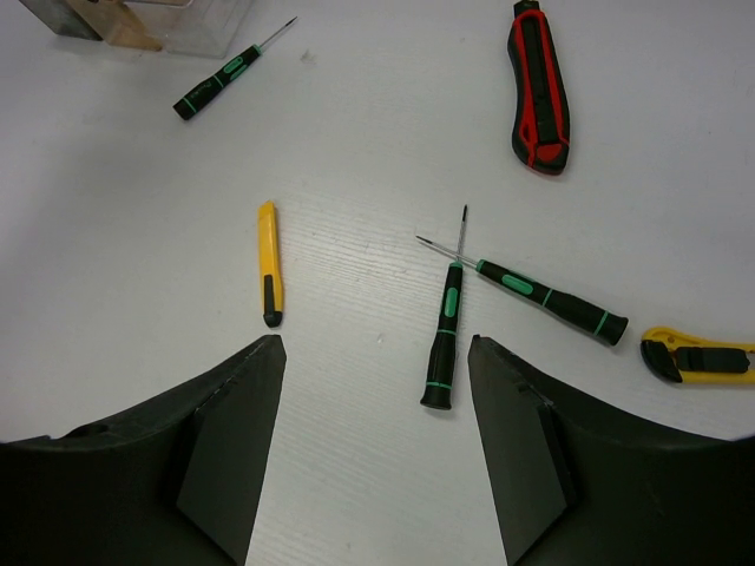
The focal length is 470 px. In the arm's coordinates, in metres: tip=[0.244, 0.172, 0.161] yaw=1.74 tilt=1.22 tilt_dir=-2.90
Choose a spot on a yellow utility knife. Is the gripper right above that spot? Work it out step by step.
Yellow utility knife: at (270, 262)
Where the gripper would land: (429, 398)
Gap right in the image ≈ -0.115 m
Gap up in the image ≈ 0.104 m
Image right, in the arm's axes = (cos(yaw), sin(yaw)) = (cos(1.74), sin(1.74)) = (-0.168, 0.986)
Image up, in the arm's axes = (-sin(yaw), cos(yaw)) = (-0.986, -0.168)
Move = gap right * image right + gap up * image up = -0.115 * (-0.168, 0.986) + 0.104 * (-0.986, -0.168) = (-0.083, -0.131) m
New position = tip + move = (0.244, 0.172) + (-0.083, -0.131) = (0.161, 0.041) m
Length of the move = sqrt((-0.083)^2 + (-0.131)^2) = 0.155 m
Lined up (within 0.02 m)? 0.155 >= 0.02, so no
